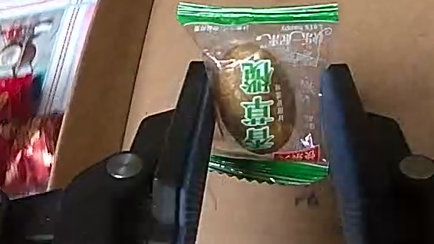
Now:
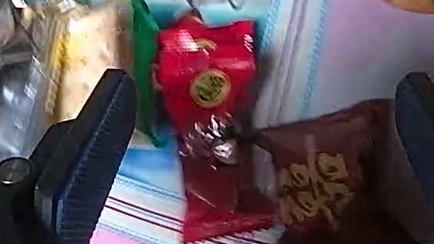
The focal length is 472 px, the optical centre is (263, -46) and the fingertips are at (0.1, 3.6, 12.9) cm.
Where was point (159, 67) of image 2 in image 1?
out of view
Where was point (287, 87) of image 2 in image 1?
[50, 105]
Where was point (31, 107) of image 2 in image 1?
out of view
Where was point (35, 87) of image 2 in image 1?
out of view
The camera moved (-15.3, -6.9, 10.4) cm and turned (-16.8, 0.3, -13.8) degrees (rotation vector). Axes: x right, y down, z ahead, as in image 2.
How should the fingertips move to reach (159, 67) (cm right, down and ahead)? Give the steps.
In image 1: out of view, so can't triangulate
Estimated depth ≈ 16.1 cm
Right of the camera ≈ -3.7 cm
Down from the camera ≈ 4.0 cm
Offset = (right, down, depth) - fingertips = (-3.7, 4.0, 16.1) - (0.1, 3.6, 12.9) = (-3.8, 0.4, 3.2) cm
Is that point where the fingertips would close? no
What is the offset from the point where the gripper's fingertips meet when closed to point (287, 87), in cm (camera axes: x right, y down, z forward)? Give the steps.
In image 1: (50, 105)
Lens distortion: too large to triangulate
Estimated depth ≈ 17.1 cm
Right of the camera ≈ 0.9 cm
Down from the camera ≈ 5.0 cm
Offset = (right, down, depth) - fingertips = (0.9, 5.0, 17.1) - (0.1, 3.6, 12.9) = (0.8, 1.4, 4.2) cm
Is that point where the fingertips would close? no
